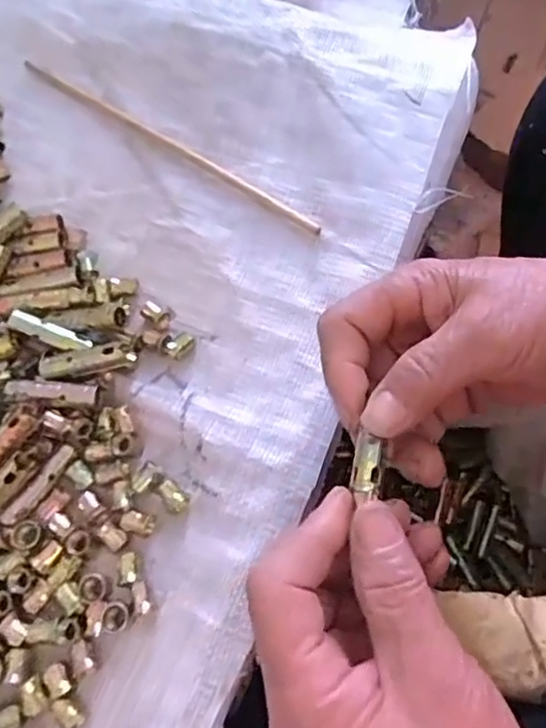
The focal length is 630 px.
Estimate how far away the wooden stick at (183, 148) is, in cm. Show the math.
Opposite edges: (24, 62), (321, 232)
True size ≈ 19.9 cm
Apparent size = sqrt((321 - 24)^2 + (232 - 62)^2) = 342 px
Depth = focal length * true size / apparent size = 630 * 19.9 / 342 = 36.7 cm
